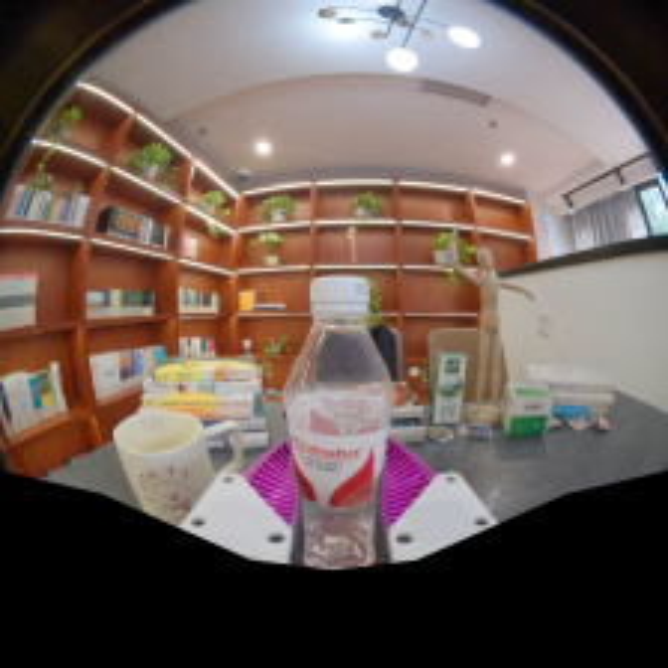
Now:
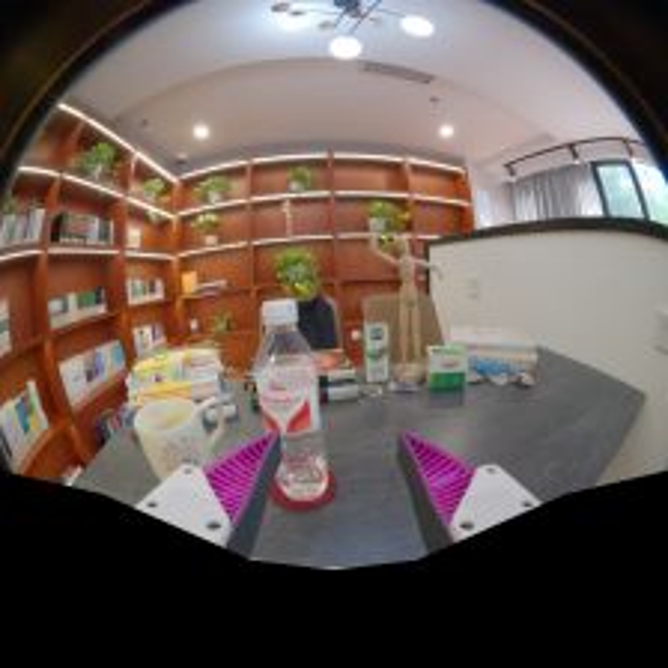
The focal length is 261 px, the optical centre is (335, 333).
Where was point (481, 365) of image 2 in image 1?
[560, 408]
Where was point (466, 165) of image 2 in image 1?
[528, 197]
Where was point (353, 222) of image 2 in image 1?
[418, 253]
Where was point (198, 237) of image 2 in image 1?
[259, 255]
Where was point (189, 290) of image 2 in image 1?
[245, 308]
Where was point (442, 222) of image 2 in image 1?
[507, 256]
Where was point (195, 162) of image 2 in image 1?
[258, 179]
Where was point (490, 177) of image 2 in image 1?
[551, 210]
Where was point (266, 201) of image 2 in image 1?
[331, 225]
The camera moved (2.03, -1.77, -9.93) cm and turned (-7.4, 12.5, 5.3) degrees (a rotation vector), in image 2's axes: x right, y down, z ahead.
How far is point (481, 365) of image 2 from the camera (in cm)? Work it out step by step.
Same point in image 1: (560, 408)
Lens distortion: too large to triangulate
Depth by eye ≈ 54.7 cm
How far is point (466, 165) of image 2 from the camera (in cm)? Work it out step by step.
Same point in image 1: (528, 197)
Lens distortion: too large to triangulate
Depth by eye ≈ 226.7 cm
